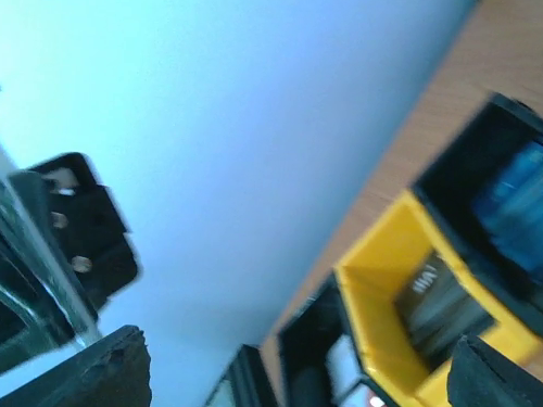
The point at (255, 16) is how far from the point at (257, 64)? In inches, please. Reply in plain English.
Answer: The 3D distance between the point at (257, 64) and the point at (255, 16) comes to 2.6 in.
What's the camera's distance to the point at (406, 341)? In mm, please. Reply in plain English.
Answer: From the lens, the point at (406, 341) is about 406 mm away.
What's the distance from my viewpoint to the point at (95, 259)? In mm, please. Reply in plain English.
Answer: The point at (95, 259) lies at roughly 201 mm from the camera.
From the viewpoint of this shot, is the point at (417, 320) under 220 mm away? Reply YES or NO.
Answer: NO.
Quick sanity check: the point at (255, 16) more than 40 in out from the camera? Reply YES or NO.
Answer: NO.
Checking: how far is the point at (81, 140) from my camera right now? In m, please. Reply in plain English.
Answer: The camera is separated from the point at (81, 140) by 0.612 m.
